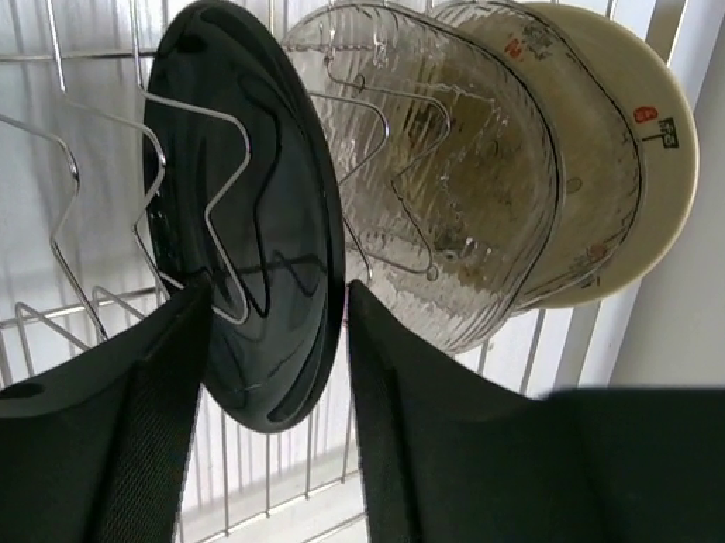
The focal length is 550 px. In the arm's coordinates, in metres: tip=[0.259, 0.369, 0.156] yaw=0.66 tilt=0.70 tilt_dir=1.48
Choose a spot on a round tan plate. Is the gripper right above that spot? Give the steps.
Round tan plate: pixel (666, 213)
Going straight down, the gripper lands at: (181, 199)
Error right in the image ≈ 0.183 m
Error up in the image ≈ -0.010 m
Image right, in the arm's axes = (cos(yaw), sin(yaw)) = (cos(0.66), sin(0.66)) = (0.790, 0.613)
Image up, in the arm's axes = (-sin(yaw), cos(yaw)) = (-0.613, 0.790)
Move = error right · image right + error up · image up = 0.183 · (0.790, 0.613) + (-0.010) · (-0.613, 0.790) = (0.151, 0.104) m
Target = tip + move = (0.259, 0.369) + (0.151, 0.104) = (0.410, 0.473) m
Length of the move = √(0.151² + 0.104²) = 0.183 m
Lined up (within 0.02 m)? 0.183 ≥ 0.02, so no
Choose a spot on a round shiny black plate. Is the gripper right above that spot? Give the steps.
Round shiny black plate: pixel (252, 163)
Going straight down, the gripper lands at: (181, 199)
Error right in the image ≈ 0.010 m
Error up in the image ≈ 0.024 m
Image right, in the arm's axes = (cos(yaw), sin(yaw)) = (cos(0.66), sin(0.66)) = (0.790, 0.613)
Image up, in the arm's axes = (-sin(yaw), cos(yaw)) = (-0.613, 0.790)
Move = error right · image right + error up · image up = 0.010 · (0.790, 0.613) + 0.024 · (-0.613, 0.790) = (-0.007, 0.025) m
Target = tip + move = (0.259, 0.369) + (-0.007, 0.025) = (0.252, 0.394) m
Length of the move = √((-0.007)² + 0.025²) = 0.026 m
Lined up (within 0.02 m)? 0.026 ≥ 0.02, so no
